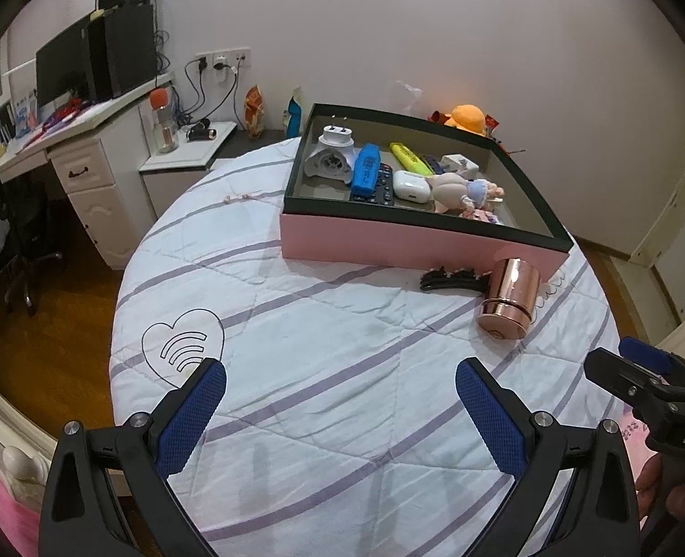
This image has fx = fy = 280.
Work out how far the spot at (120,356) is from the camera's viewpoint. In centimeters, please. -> 14.9 centimeters
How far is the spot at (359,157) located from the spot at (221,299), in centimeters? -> 20.4 centimeters
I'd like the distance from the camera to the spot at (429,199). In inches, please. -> 11.4 inches
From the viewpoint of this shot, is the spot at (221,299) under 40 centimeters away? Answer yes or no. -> yes
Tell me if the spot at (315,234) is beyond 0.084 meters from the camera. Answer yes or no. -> yes
